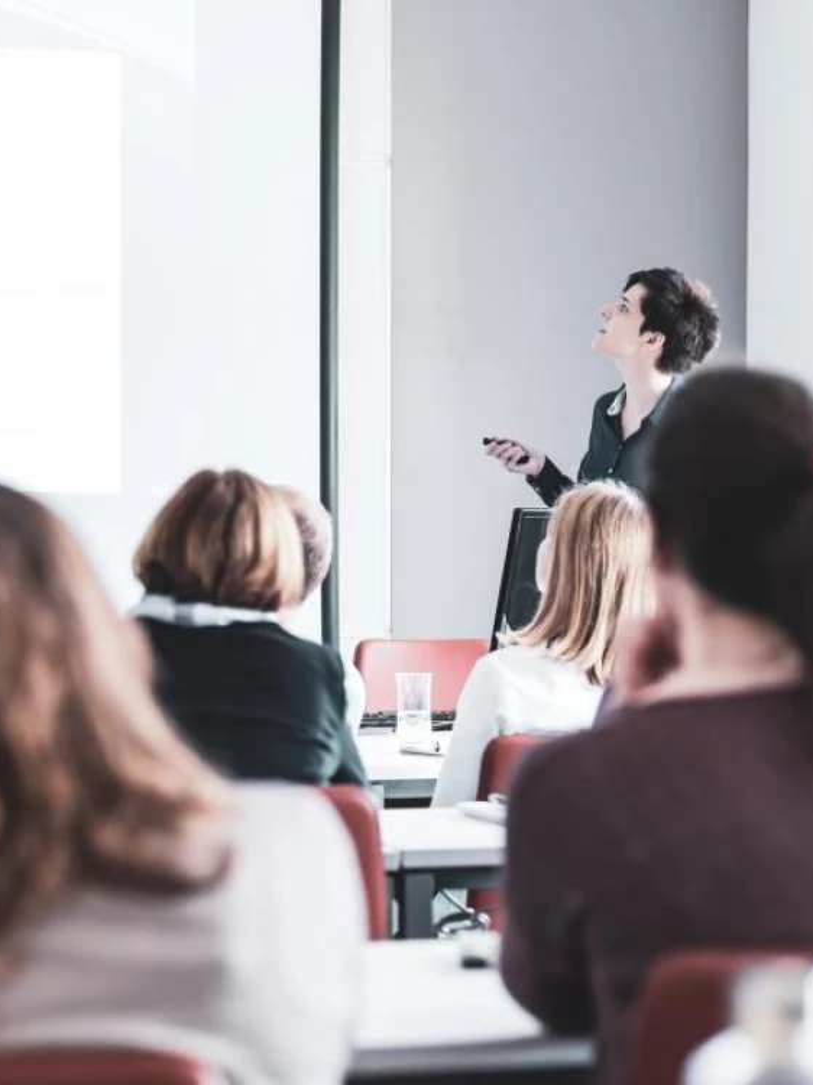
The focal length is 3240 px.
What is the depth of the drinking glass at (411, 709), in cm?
738.3
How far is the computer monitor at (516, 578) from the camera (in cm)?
714.1
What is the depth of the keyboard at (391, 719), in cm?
802.3
